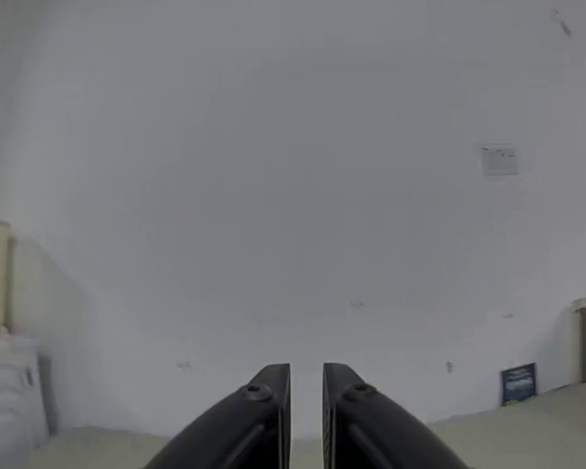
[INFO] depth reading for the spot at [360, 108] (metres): 1.38
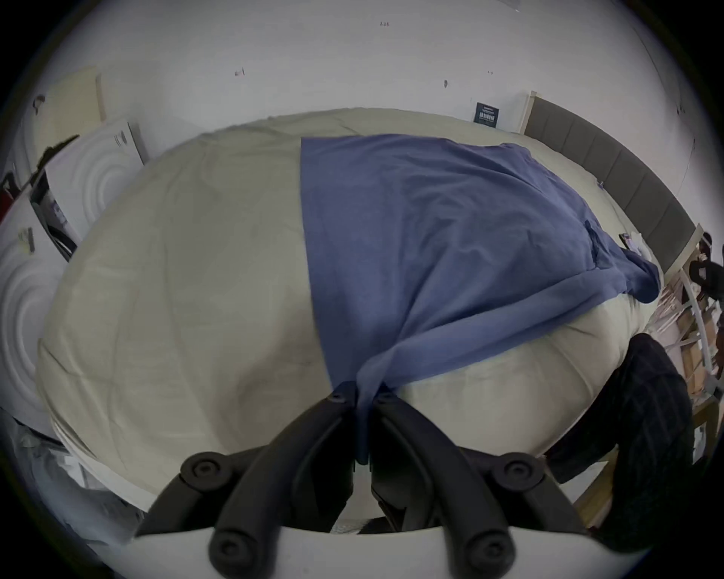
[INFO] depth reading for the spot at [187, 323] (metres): 0.14
